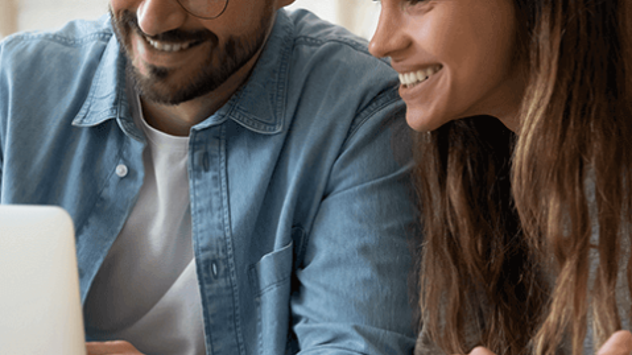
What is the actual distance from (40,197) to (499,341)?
21.1 inches

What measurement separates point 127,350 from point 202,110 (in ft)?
1.59

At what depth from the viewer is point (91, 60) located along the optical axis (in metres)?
1.47

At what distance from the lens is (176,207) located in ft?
4.68

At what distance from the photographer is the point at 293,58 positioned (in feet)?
4.77

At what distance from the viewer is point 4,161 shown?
4.68ft

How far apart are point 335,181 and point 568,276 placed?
1.00 ft

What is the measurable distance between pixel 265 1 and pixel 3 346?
2.24 feet

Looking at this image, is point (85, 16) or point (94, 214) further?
point (85, 16)

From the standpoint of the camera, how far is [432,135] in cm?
127

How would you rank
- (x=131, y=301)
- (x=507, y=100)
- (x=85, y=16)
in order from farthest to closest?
(x=85, y=16)
(x=131, y=301)
(x=507, y=100)

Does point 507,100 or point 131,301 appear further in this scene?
point 131,301

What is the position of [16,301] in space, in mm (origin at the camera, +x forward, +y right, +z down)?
(831, -194, 80)

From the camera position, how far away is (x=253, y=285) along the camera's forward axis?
53.7 inches

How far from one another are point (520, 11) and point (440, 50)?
79 mm

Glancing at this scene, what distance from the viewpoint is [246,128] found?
1.39 metres

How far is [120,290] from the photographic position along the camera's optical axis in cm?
143

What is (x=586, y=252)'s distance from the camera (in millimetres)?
1120

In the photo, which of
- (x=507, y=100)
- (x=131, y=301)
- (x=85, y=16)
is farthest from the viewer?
(x=85, y=16)

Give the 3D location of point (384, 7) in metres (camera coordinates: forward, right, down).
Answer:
(1.18, 0.06, -0.16)

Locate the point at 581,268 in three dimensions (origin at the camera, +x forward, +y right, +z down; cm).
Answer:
(112, 23, 8)

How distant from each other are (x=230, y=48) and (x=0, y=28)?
5.31 ft

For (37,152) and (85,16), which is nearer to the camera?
(37,152)
